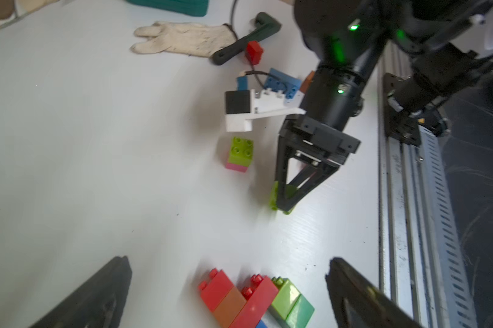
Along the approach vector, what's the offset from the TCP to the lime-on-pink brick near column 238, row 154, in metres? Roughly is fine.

About 0.19 m

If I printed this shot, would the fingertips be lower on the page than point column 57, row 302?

No

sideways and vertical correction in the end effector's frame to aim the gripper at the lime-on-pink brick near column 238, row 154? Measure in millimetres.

14 mm to the right and 42 mm down

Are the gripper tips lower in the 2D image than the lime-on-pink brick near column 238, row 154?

Yes

